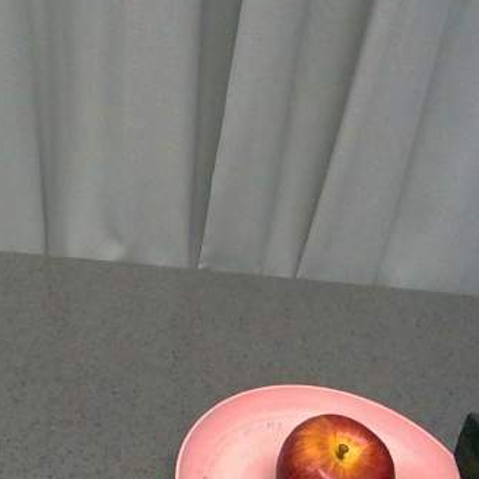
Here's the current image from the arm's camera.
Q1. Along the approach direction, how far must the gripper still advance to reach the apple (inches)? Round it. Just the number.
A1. 8

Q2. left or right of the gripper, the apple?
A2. right

